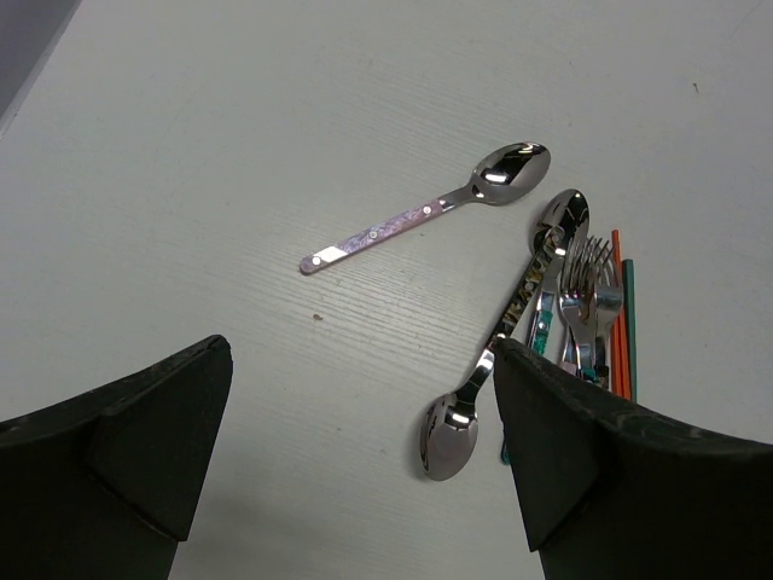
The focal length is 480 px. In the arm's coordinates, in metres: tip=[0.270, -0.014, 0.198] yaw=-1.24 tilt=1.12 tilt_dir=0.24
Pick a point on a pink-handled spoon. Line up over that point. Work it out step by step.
Pink-handled spoon: pixel (425, 214)
Going straight down, the gripper lands at: (318, 378)
Offset right in the picture ≈ 0.075 m
Offset up in the picture ≈ 0.123 m
Picture right, in the arm's axes = (cos(yaw), sin(yaw)) = (cos(-1.24), sin(-1.24)) = (0.325, -0.946)
Picture up, in the arm's axes = (-sin(yaw), cos(yaw)) = (0.946, 0.325)
Move = offset right × picture right + offset up × picture up = 0.075 × (0.325, -0.946) + 0.123 × (0.946, 0.325) = (0.141, -0.031) m
Goal = tip + move = (0.270, -0.014) + (0.141, -0.031) = (0.411, -0.045) m
Distance to move = √(0.141² + (-0.031)²) = 0.144 m
Lined up already (within 0.02 m)? 0.144 ≥ 0.02, so no
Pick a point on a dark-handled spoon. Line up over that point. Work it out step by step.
Dark-handled spoon: pixel (483, 375)
Going straight down, the gripper lands at: (318, 378)
Offset right in the picture ≈ 0.118 m
Offset up in the picture ≈ 0.004 m
Picture right, in the arm's axes = (cos(yaw), sin(yaw)) = (cos(-1.24), sin(-1.24)) = (0.325, -0.946)
Picture up, in the arm's axes = (-sin(yaw), cos(yaw)) = (0.946, 0.325)
Move = offset right × picture right + offset up × picture up = 0.118 × (0.325, -0.946) + 0.004 × (0.946, 0.325) = (0.042, -0.110) m
Goal = tip + move = (0.270, -0.014) + (0.042, -0.110) = (0.312, -0.124) m
Distance to move = √(0.042² + (-0.110)²) = 0.118 m
Lined up already (within 0.02 m)? 0.118 ≥ 0.02, so no
